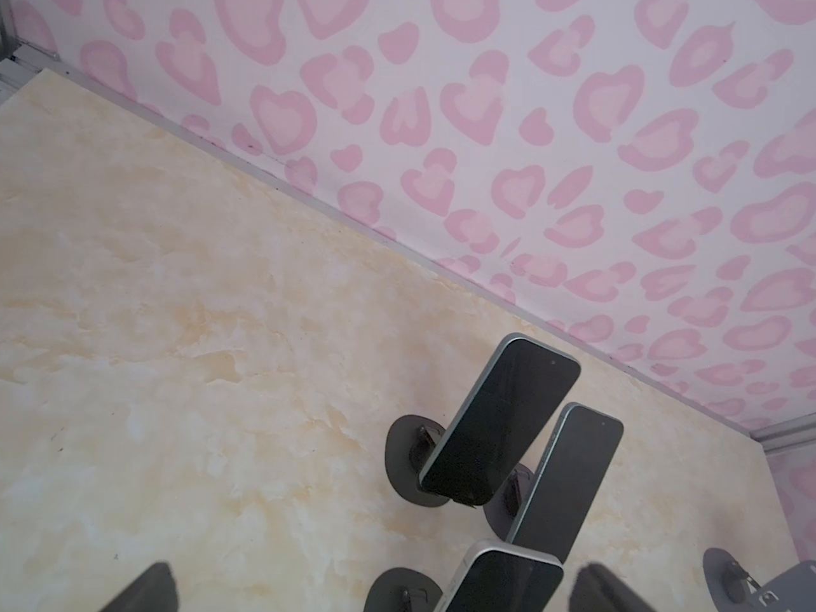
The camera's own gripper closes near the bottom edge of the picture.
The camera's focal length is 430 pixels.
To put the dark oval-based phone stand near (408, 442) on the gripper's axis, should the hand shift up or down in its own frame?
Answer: Down.
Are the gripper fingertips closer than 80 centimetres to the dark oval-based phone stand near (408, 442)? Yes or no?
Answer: Yes.
